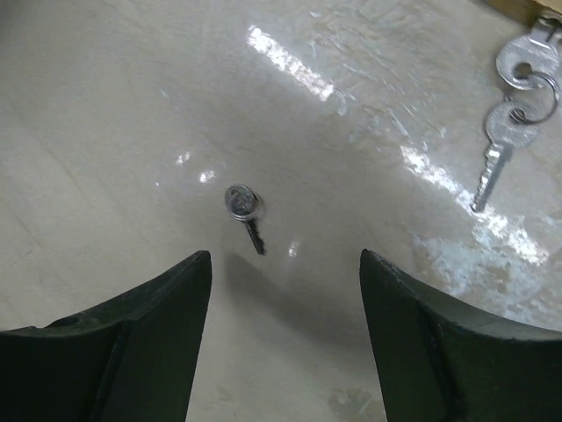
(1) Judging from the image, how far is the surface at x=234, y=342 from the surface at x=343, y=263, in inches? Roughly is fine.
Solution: 3 in.
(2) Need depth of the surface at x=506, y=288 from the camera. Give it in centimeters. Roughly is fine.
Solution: 14 cm.
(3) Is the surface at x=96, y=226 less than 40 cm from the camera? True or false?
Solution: True.
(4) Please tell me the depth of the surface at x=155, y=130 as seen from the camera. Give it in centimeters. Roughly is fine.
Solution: 17 cm.
